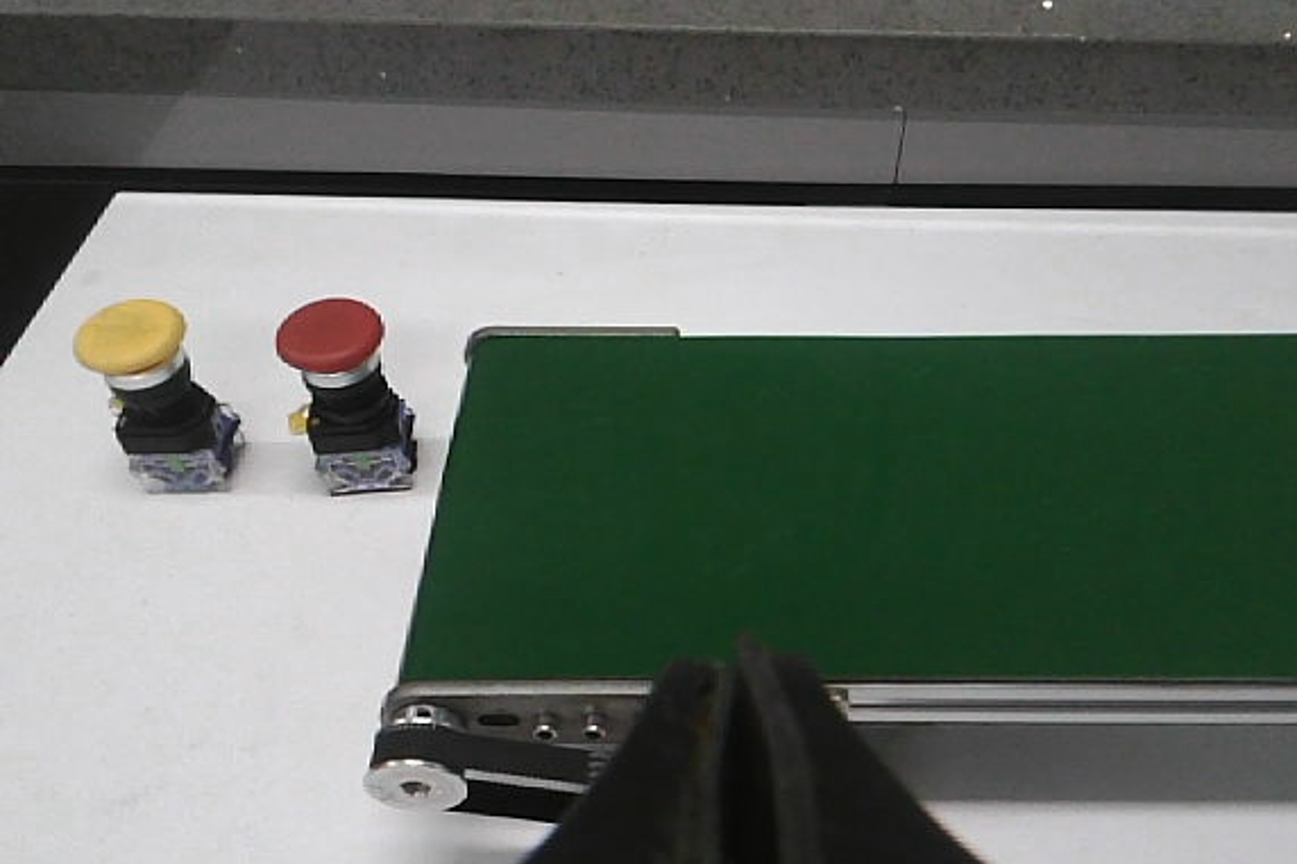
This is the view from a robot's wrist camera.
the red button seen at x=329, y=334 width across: 4 cm
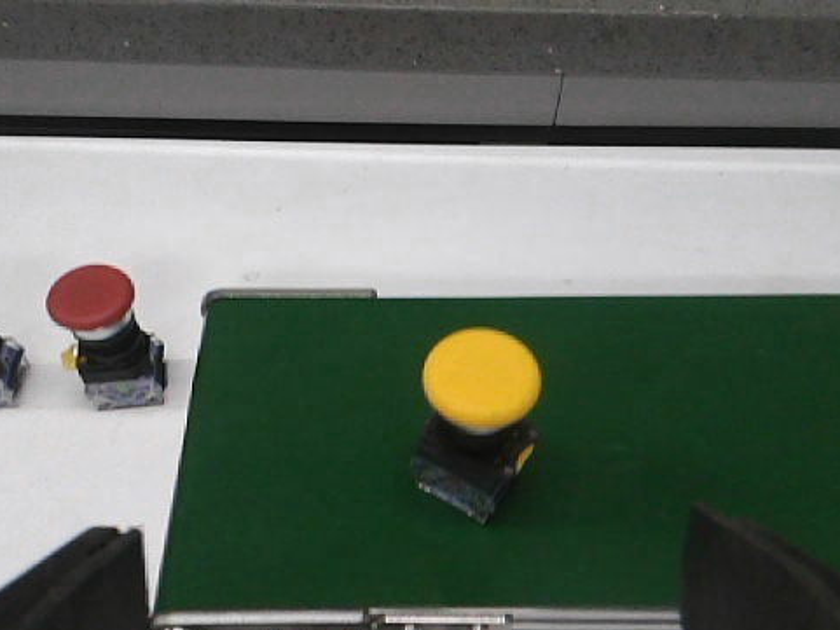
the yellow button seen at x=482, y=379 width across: 4 cm
